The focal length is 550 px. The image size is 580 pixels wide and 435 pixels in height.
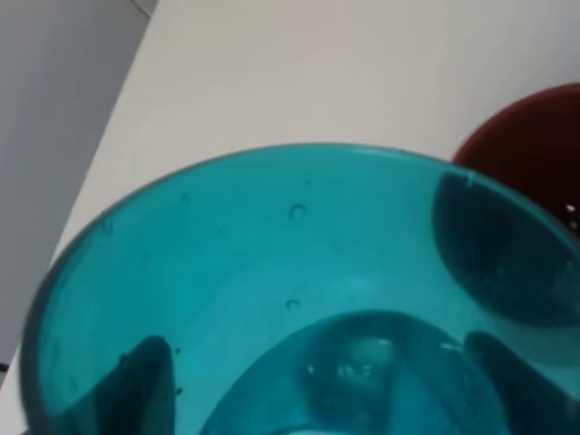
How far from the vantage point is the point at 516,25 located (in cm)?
30.8

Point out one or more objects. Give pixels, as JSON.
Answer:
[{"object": "teal cup", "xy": [273, 255]}, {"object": "red-brown cup", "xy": [535, 146]}]

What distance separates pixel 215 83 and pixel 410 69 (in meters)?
0.156

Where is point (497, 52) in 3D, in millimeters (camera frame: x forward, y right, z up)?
(307, 115, 90)

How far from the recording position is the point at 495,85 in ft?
0.978

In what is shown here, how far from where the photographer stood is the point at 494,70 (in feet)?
0.993

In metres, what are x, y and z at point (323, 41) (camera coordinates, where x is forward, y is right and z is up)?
(0.381, 0.024, 0.119)

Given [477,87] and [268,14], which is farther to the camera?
[268,14]

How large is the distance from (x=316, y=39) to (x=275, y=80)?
40 millimetres

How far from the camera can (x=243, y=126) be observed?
0.382 meters

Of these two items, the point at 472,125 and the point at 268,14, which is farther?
the point at 268,14

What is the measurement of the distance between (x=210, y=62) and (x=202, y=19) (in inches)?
2.13

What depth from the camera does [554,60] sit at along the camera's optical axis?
0.944 feet

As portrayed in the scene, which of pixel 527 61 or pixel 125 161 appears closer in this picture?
pixel 527 61

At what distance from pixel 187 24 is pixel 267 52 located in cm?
10.6

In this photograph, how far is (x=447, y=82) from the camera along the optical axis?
1.031ft

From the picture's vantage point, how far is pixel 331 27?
0.383m

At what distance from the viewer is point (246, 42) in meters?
0.422
